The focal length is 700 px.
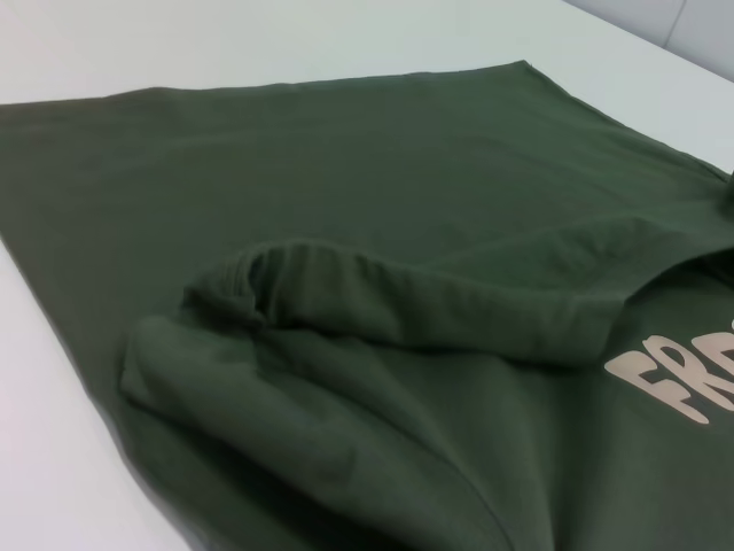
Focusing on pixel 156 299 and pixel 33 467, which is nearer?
pixel 33 467

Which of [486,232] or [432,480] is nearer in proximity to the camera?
[432,480]

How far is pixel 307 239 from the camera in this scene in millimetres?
364

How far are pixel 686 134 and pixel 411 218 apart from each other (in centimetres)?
37.4

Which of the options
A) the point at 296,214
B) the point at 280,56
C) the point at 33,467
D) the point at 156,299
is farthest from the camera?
the point at 280,56

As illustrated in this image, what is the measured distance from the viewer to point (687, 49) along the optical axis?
0.902m

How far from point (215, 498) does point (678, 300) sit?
28.6 centimetres

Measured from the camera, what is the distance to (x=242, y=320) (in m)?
0.285

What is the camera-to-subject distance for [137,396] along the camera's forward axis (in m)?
0.252

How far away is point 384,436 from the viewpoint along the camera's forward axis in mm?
257

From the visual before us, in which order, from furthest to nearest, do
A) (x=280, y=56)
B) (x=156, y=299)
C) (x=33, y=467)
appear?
(x=280, y=56)
(x=156, y=299)
(x=33, y=467)

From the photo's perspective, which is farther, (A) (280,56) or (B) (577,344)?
(A) (280,56)

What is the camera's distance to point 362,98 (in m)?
0.550

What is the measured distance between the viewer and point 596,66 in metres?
0.782

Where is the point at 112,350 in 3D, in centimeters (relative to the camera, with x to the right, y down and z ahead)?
(-9.5, 2.7, 27.1)

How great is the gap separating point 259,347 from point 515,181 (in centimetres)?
26.4

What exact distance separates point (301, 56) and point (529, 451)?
43.4cm

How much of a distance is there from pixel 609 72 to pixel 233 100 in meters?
0.466

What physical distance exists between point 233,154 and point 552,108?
0.329 metres

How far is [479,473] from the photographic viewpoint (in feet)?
0.838

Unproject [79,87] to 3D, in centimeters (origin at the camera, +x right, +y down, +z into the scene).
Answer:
(-18.1, -12.5, 45.7)

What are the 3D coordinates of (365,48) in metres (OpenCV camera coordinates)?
(0.006, -0.216, 0.655)

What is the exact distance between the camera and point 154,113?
44.8 centimetres
